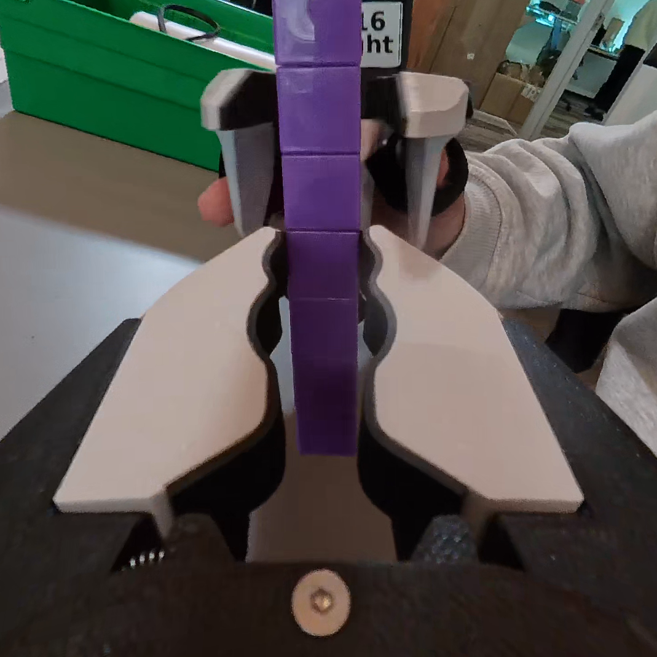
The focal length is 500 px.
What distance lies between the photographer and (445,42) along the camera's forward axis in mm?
3888

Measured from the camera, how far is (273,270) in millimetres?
111

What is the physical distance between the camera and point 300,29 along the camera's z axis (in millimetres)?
100

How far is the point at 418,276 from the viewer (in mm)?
104

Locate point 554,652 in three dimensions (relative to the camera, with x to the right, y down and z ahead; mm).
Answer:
(21, 30, 51)

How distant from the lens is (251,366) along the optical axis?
85mm

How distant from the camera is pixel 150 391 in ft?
0.265

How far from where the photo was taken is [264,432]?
74mm

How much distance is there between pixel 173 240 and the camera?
334 millimetres

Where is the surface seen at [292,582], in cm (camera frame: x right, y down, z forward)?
(-0.4, 2.6, 5.6)

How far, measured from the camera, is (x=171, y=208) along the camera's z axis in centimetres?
36.1
